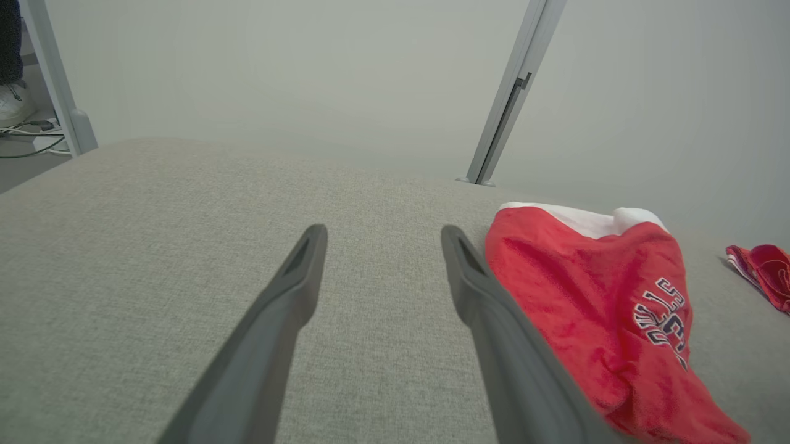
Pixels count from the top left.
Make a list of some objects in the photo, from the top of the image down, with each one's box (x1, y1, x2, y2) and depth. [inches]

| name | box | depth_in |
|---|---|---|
| gray metal post | [457, 0, 567, 186] | 22.8 |
| red cloth | [486, 207, 750, 444] | 8.0 |

